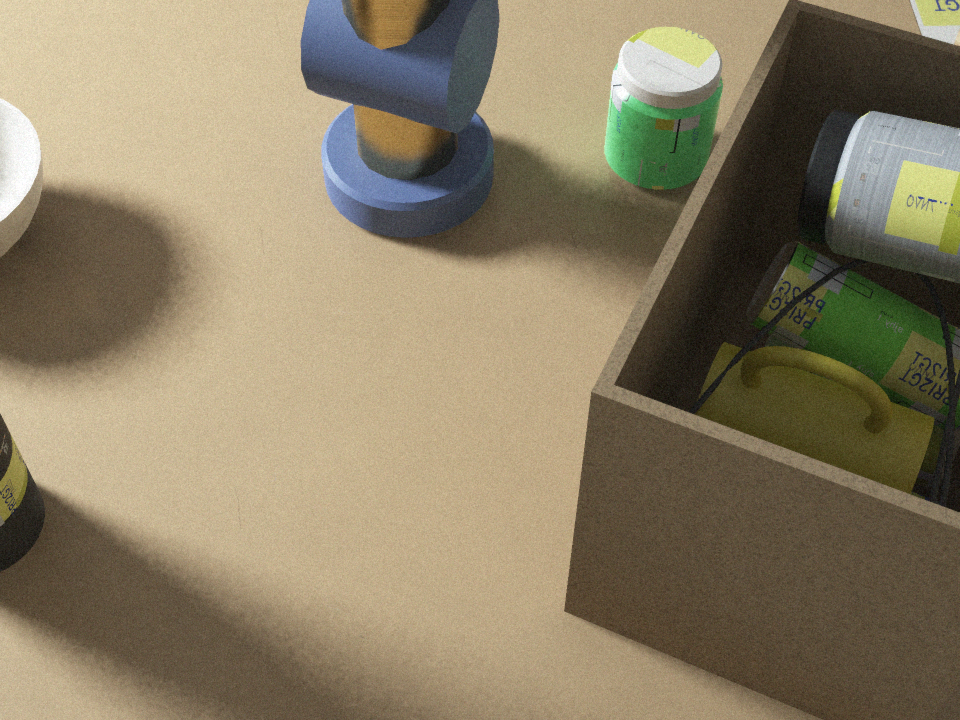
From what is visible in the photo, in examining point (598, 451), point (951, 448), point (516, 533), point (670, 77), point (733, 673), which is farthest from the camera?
point (670, 77)

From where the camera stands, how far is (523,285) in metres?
0.916

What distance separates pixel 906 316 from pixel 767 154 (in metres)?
0.162

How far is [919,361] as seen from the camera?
0.724 meters

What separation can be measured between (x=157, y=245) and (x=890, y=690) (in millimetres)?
562

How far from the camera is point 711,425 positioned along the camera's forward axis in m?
0.584

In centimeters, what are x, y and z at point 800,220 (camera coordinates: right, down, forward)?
(17.0, -7.4, 71.0)

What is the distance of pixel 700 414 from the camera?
0.687 m

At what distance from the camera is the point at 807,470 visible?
0.571m

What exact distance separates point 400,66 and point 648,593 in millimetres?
357

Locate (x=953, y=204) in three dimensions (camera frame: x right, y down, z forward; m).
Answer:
(0.236, -0.077, 0.667)

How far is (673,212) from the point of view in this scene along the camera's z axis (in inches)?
37.68

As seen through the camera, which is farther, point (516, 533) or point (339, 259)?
point (339, 259)

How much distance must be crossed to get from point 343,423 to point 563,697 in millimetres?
225

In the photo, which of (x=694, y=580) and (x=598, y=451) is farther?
(x=694, y=580)

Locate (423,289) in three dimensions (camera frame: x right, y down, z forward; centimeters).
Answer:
(-3.9, -4.8, 91.4)

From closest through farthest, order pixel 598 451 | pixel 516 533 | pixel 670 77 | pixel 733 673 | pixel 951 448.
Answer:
pixel 598 451
pixel 951 448
pixel 733 673
pixel 516 533
pixel 670 77

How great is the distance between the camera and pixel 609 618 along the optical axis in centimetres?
75.4

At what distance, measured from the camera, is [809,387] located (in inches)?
27.02

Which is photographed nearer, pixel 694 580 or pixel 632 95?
pixel 694 580

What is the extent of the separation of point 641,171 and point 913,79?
23.8 cm

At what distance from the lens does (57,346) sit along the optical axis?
0.884m

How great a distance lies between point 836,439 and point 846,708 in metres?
0.153
